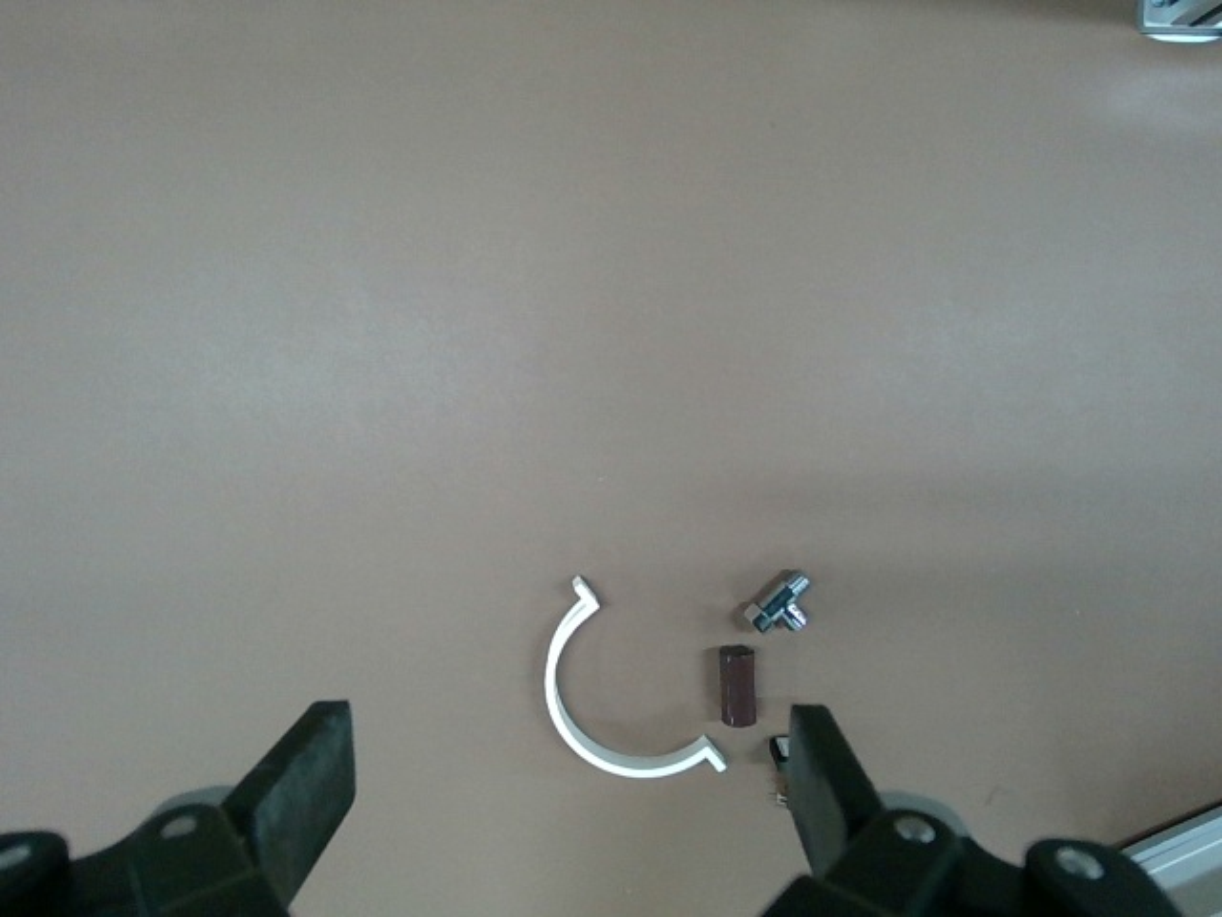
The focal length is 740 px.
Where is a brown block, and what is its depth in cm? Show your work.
Location: (736, 682)
Opposite edges: (736, 646), (739, 726)
Size in pixels = √((739 - 736)² + (726 - 646)²) = 80 px
Actual size ≈ 6.7 cm
Distance from the camera = focal length × actual size / size in pixels = 740 × 6.7 / 80 = 62.0 cm
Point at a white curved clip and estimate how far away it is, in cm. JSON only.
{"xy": [636, 767], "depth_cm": 61.6}
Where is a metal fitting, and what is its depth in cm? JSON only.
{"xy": [783, 602], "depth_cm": 60.9}
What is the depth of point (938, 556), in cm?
62.9
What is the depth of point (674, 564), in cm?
62.2
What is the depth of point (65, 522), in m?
0.60
